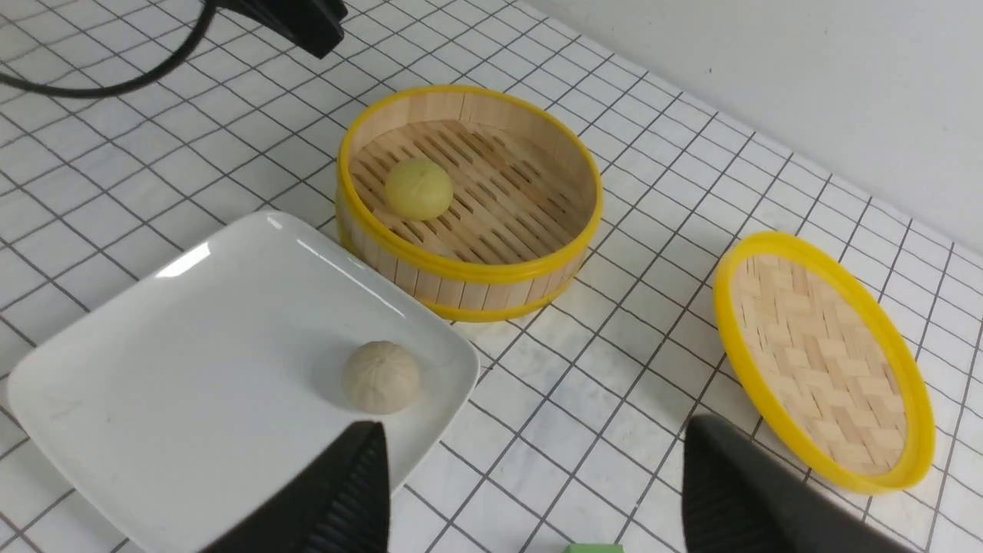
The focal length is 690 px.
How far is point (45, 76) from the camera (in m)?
0.639
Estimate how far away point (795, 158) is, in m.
0.786
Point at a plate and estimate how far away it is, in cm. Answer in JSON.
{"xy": [179, 402], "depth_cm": 46.5}
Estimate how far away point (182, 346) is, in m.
0.490
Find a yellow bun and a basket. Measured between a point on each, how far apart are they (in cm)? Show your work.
Yellow bun: pixel (418, 179), depth ≈ 56.2 cm
Basket: pixel (486, 259), depth ≈ 56.7 cm
Offset across the image ≈ 8.5 cm
Depth offset = 56.7 - 56.2 = 0.5 cm
Total distance = √(offset across the image² + depth offset²) = √(8.5² + 0.5²) = 8.5 cm
